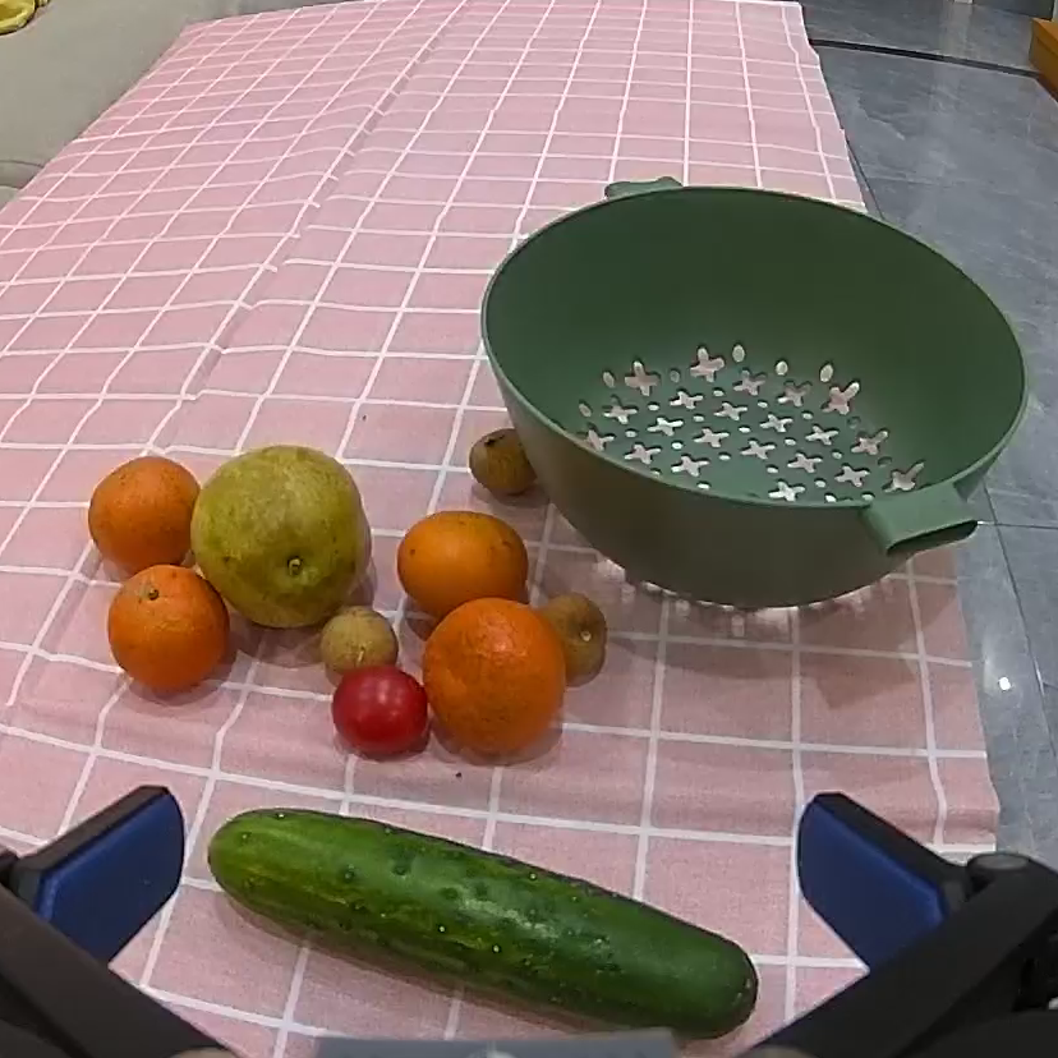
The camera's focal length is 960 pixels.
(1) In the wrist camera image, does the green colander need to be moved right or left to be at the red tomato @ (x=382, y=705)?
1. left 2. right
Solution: 1. left
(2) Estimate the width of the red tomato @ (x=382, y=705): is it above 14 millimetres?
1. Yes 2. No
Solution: 1. Yes
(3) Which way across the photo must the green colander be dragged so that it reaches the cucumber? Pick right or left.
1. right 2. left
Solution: 2. left
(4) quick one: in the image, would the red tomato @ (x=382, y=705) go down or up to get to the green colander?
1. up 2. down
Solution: 1. up
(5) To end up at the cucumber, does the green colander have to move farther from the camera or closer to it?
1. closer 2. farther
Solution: 1. closer
